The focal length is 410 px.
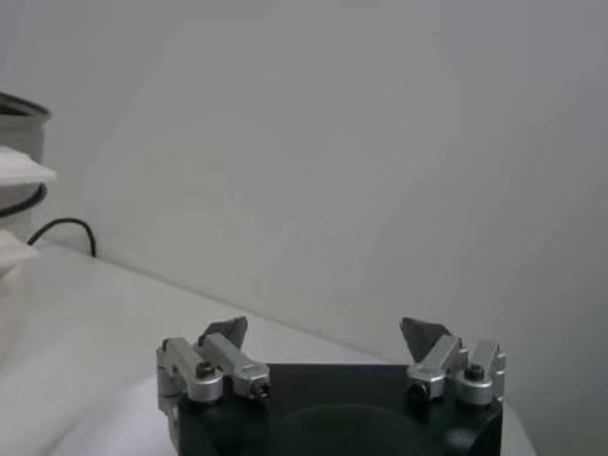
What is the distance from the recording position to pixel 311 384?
0.502 feet

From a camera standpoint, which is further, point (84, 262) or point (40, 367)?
point (84, 262)

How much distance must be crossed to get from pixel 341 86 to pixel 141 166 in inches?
11.80

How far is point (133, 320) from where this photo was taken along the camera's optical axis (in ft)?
1.569

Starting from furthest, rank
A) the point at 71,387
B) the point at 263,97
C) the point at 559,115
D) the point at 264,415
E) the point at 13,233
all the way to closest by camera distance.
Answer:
1. the point at 263,97
2. the point at 559,115
3. the point at 71,387
4. the point at 13,233
5. the point at 264,415

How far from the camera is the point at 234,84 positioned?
1.721 ft

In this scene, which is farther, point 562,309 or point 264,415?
point 562,309

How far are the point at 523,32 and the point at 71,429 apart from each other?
569 mm

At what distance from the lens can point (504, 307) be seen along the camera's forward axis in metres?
0.490

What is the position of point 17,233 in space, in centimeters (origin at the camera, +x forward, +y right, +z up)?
(31.6, -22.4, -0.4)

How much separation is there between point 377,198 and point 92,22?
1.503ft

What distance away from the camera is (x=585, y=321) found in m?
0.471

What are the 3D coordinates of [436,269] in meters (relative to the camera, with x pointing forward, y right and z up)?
(0.500, 0.164, -0.051)

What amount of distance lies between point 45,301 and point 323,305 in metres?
0.337

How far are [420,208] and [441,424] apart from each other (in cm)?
38.2

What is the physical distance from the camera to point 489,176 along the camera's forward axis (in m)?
0.466

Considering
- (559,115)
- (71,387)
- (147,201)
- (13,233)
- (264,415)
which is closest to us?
(264,415)

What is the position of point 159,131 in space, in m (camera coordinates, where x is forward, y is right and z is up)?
(0.560, -0.200, 0.132)

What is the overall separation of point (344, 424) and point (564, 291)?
1.473 ft

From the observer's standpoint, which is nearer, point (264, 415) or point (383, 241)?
point (264, 415)

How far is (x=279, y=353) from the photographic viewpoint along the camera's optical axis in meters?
0.487

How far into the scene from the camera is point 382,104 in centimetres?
48.2

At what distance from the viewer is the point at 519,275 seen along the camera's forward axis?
47.9 cm
